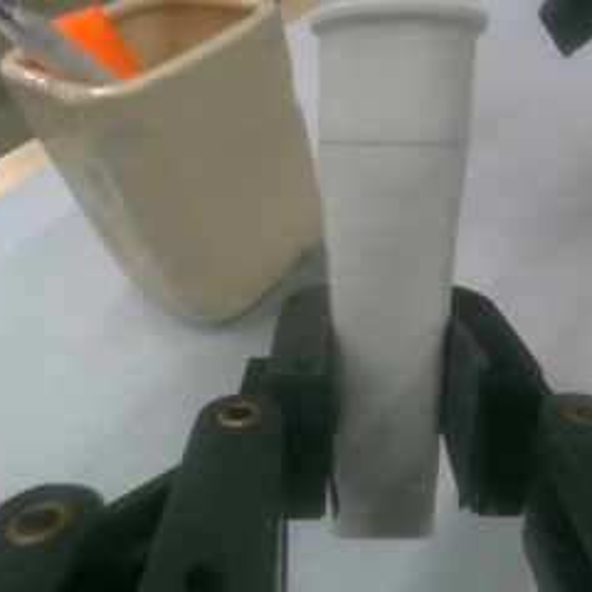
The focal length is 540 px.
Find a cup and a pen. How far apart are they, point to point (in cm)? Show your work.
Cup: at (176, 144), depth ≈ 16.6 cm
Pen: at (20, 23), depth ≈ 14.9 cm
Gap in the image plane ≈ 4.8 cm
Depth gap = 16.6 - 14.9 = 1.7 cm
Total distance = √(gap in the image plane² + depth gap²) = √(4.8² + 1.7²) = 5.1 cm
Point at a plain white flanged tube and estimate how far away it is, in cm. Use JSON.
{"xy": [398, 45], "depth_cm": 7.9}
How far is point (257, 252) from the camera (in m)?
0.215
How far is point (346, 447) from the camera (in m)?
0.090
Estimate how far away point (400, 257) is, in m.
0.085
